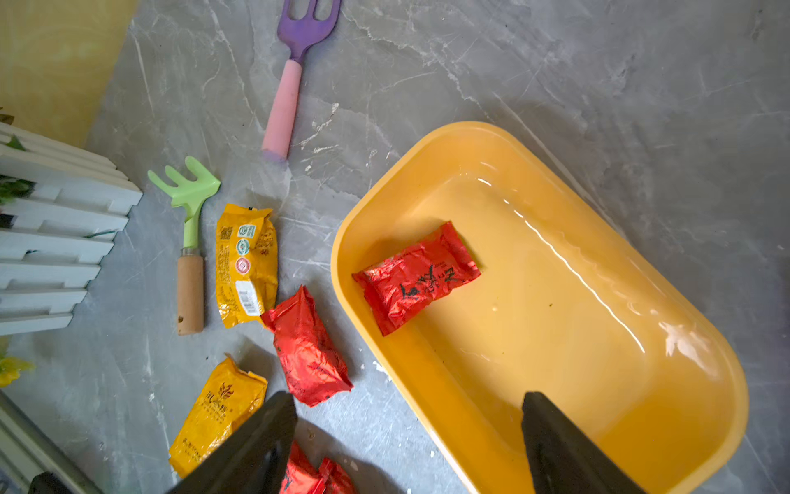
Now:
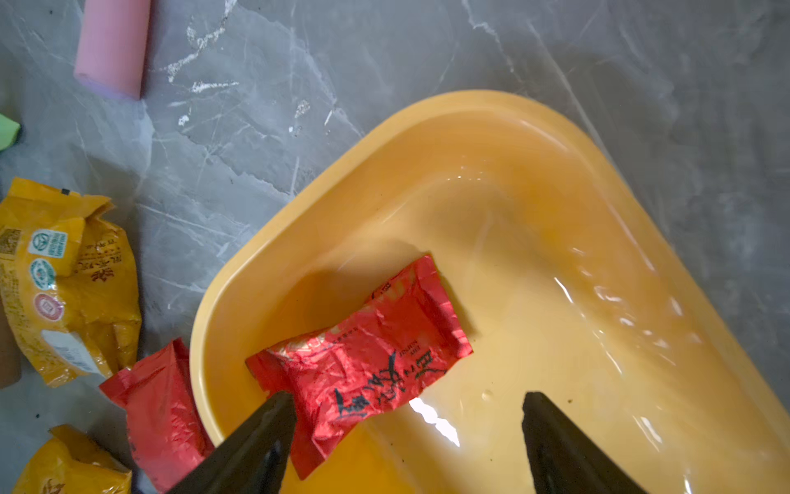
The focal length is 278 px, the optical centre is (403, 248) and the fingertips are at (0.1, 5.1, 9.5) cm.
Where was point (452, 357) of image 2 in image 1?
[467, 275]
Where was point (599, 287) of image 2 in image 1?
[555, 227]
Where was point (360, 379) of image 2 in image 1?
[413, 278]
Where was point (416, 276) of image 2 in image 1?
[442, 232]
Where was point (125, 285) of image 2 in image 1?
[273, 261]
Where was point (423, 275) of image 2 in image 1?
[446, 232]
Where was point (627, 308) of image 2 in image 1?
[575, 240]
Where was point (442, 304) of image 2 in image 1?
[459, 248]
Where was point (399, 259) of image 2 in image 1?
[432, 227]
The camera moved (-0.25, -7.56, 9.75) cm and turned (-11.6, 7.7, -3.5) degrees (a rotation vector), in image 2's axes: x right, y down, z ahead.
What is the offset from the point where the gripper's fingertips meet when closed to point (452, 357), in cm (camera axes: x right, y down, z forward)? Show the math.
Match in image 1: (467, 275)
Lens distortion: small
Without the rotation = (467, 275) rotated by (11.6, -7.7, 3.5) degrees = (428, 221)
Disparity in y = 221 − 357 = -136 px
Pixels from centre = 221 − 248 = -27 px
Depth = (focal length × move down − pixels from centre × move ahead) ÷ disparity = (278 × (-7.56) − (-27) × 9.75) ÷ (-136) = (-2101.68 − (-263.25)) ÷ (-136) = -1838.43 ÷ (-136) = 13.5 cm
Right of the camera ≈ 2.4 cm
Down from the camera ≈ 5.0 cm
Offset = (right, down, depth) − fingertips = (2.4, 5.0, 13.5) − (0.1, 5.1, 9.5) = (2.3, -0.1, 4.0) cm
Between the fingers? no
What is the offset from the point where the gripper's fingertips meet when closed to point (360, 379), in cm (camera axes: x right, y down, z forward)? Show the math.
Match in image 1: (413, 278)
Lens distortion: small
Without the rotation = (413, 278) rotated by (11.6, -7.7, 3.5) degrees = (375, 221)
Disparity in y = 221 − 379 = -158 px
Pixels from centre = 221 − 248 = -27 px
Depth = (focal length × move down − pixels from centre × move ahead) ÷ disparity = (278 × (-7.56) − (-27) × 9.75) ÷ (-158) = (-2101.68 − (-263.25)) ÷ (-158) = -1838.43 ÷ (-158) = 11.6 cm
Right of the camera ≈ -1.8 cm
Down from the camera ≈ 5.1 cm
Offset = (right, down, depth) − fingertips = (-1.8, 5.1, 11.6) − (0.1, 5.1, 9.5) = (-1.9, 0.0, 2.1) cm
Between the fingers? no
